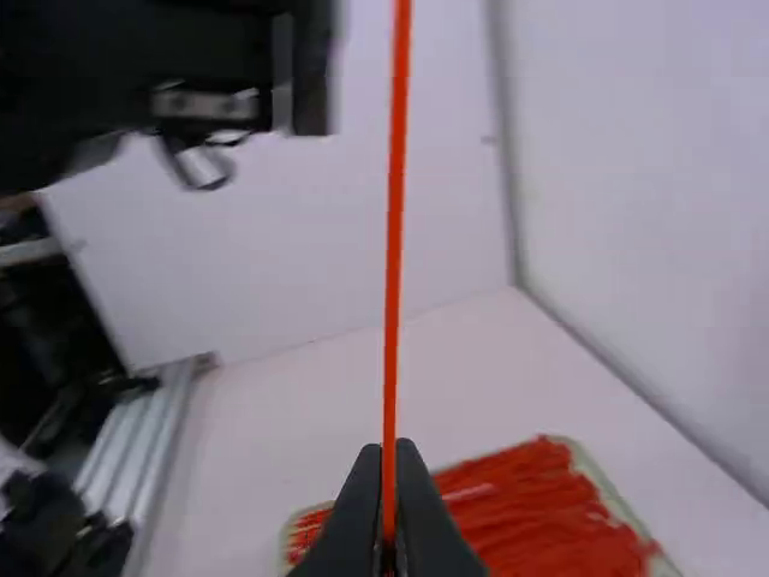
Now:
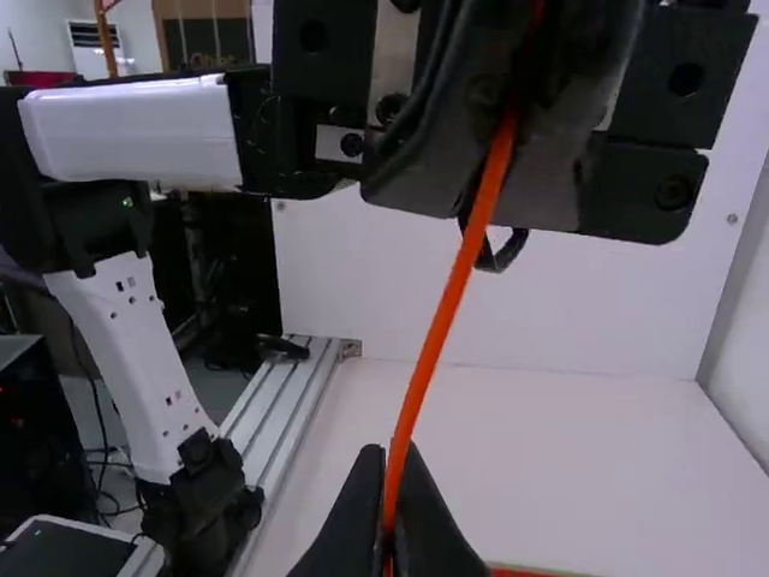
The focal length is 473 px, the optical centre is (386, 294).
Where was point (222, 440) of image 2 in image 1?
[49, 477]
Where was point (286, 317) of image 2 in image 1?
[129, 355]
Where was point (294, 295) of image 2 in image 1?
[129, 330]
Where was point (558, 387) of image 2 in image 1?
[404, 329]
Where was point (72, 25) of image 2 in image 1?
out of view
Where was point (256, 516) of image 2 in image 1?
[128, 545]
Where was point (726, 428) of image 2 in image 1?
[541, 313]
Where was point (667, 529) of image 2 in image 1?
[505, 407]
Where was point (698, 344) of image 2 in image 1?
[504, 253]
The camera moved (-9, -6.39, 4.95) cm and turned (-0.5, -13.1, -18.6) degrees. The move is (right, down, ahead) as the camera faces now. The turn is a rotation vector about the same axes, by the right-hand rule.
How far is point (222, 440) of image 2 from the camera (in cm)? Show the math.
Match in image 1: (49, 477)
Lens distortion: small
With the camera's turn undone = (49, 477) rotated by (0.5, 13.1, 18.6) degrees = (158, 364)
Parallax in y = 364 - 440 = -76 px
Pixels from centre = 364 - 294 = 70 px
Depth = (focal length * move down - pixels from centre * move ahead) / parallax = (473 * (-6.39) - 70 * 4.95) / (-76) = (-3022.47 - 346.5) / (-76) = -3368.97 / (-76) = 44.3 cm
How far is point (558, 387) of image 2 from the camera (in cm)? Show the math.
Match in image 1: (404, 329)
Lens distortion: small
With the camera's turn undone = (404, 329) rotated by (0.5, 13.1, 18.6) degrees = (501, 348)
Parallax in x = 501 - 558 = -57 px
Pixels from centre = 501 - 386 = 115 px
Depth = (focal length * move right - pixels from centre * move ahead) / parallax = (473 * (-9) - 115 * 4.95) / (-57) = (-4257 - 569.25) / (-57) = -4826.25 / (-57) = 84.7 cm
